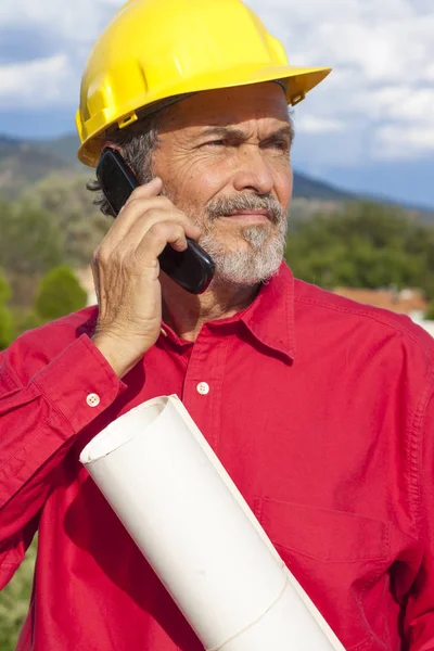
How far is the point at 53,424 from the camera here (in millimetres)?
2109

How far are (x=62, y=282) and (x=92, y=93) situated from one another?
23.4 m

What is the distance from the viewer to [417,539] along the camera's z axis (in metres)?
2.20

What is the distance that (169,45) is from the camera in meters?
2.41

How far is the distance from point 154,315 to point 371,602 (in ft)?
2.99

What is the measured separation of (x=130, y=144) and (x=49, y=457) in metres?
1.00

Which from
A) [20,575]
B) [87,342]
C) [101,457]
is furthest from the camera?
[20,575]

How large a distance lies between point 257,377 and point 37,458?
0.60m

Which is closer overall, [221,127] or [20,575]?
[221,127]

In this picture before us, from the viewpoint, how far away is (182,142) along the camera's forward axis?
246cm

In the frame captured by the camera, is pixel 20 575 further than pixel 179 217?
Yes

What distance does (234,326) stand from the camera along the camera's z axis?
7.79 ft

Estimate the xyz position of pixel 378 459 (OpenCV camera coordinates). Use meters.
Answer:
(0.41, 0.34, 2.23)

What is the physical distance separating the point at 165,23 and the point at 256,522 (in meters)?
1.38

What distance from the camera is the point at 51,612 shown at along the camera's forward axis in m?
2.24

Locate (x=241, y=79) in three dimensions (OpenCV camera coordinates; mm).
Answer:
(65, -650, 2332)

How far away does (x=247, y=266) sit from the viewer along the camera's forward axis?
236 cm

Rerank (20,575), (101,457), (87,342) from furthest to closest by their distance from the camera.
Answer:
(20,575) > (87,342) > (101,457)

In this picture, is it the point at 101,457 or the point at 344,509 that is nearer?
the point at 101,457

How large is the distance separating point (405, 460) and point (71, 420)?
0.84 m

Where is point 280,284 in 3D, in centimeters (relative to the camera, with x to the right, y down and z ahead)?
(18, -12, 250)

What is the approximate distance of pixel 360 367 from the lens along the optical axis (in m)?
2.32

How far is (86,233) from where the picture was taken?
208 ft
